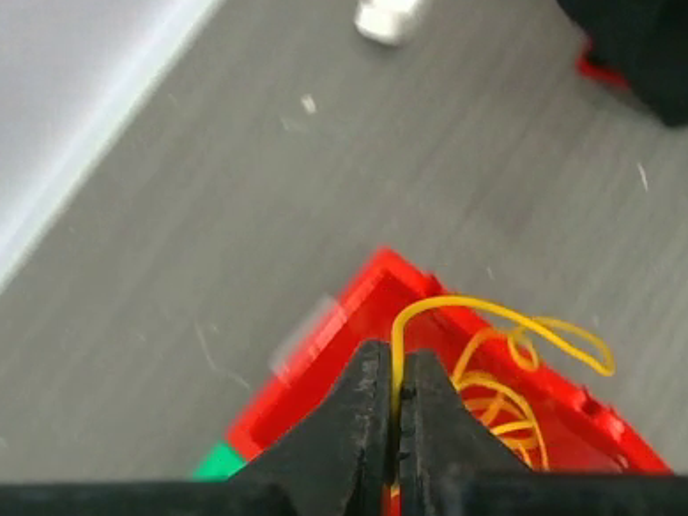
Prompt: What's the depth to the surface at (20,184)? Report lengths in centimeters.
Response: 51.4

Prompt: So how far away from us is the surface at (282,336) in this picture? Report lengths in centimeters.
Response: 45.5

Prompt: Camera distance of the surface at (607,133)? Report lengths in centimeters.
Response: 43.3

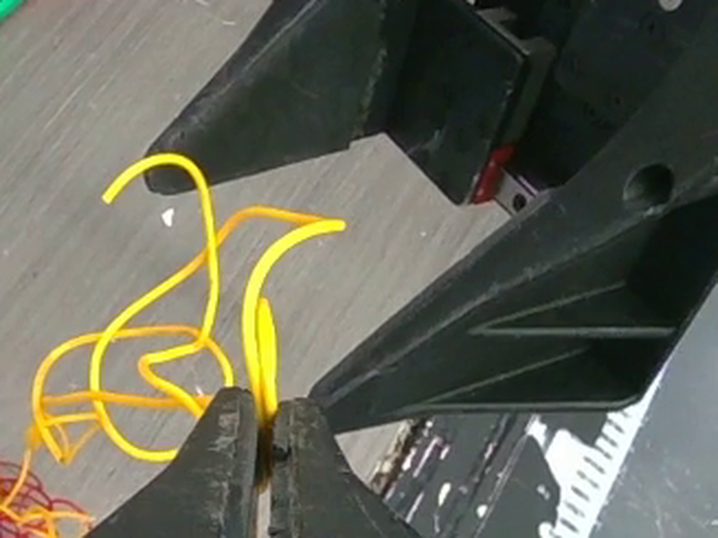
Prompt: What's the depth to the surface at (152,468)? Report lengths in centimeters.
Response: 52.7

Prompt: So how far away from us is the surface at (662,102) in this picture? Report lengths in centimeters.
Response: 18.3

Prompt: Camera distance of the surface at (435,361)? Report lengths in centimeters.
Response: 19.8

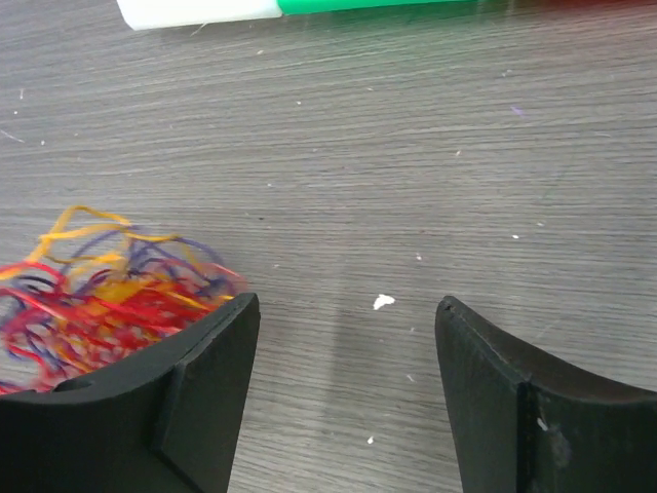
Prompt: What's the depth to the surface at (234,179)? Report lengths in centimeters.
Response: 27.1

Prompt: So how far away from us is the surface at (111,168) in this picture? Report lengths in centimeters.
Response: 31.8

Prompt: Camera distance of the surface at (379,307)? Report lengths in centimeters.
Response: 21.3

